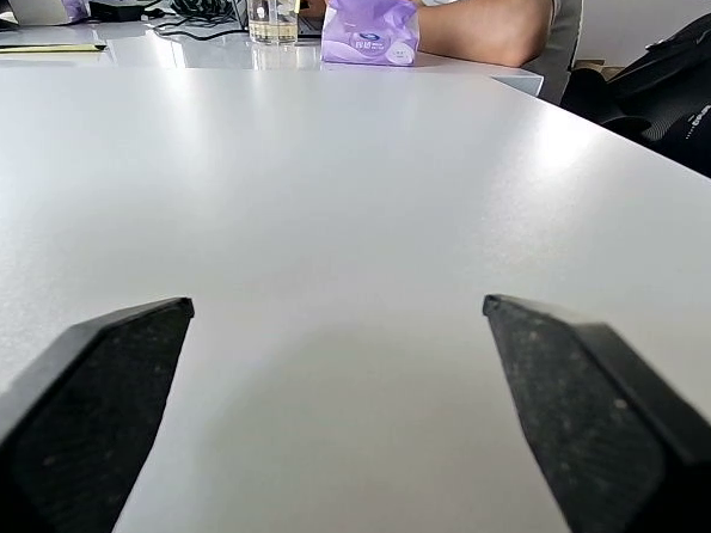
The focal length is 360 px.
Need the farther of pixel [371, 268] and pixel [526, 430] from the camera.
Comparing pixel [371, 268] with pixel [526, 430], the object at greater depth is pixel [371, 268].
From where this photo was taken, how far away is pixel [455, 37] in centimeters?
The estimated depth of pixel [455, 37] from the camera is 54.0 cm.
Of pixel [564, 270] and pixel [587, 453], which lies nearer to the camera?
Of pixel [564, 270] and pixel [587, 453], the one in front from the camera's view is pixel [587, 453].
From where this photo was taken, how far away is pixel [99, 292] in centimeters?
The z-distance from the camera to pixel [99, 292] is 12.3 cm.
distance from camera to pixel [709, 136] in centimeters?
Looking through the camera, pixel [709, 136] is about 58.3 cm away.
